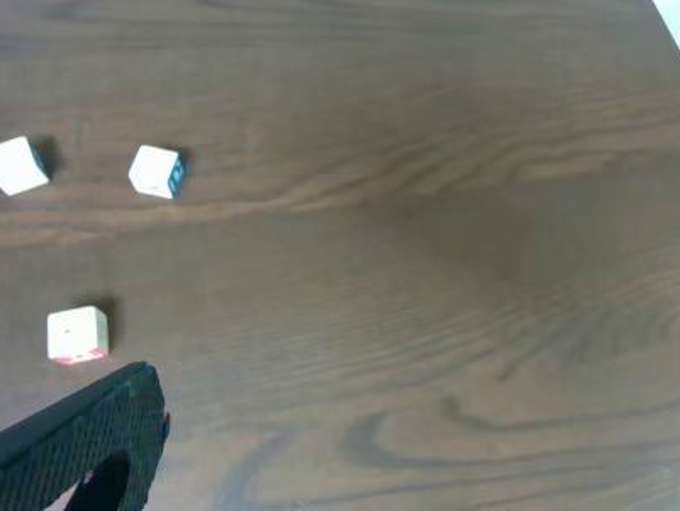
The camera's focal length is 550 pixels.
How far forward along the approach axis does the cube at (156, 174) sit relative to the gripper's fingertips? 34.1 cm
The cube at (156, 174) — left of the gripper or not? yep
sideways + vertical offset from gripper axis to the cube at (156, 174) 21.7 cm left, then 9.3 cm down
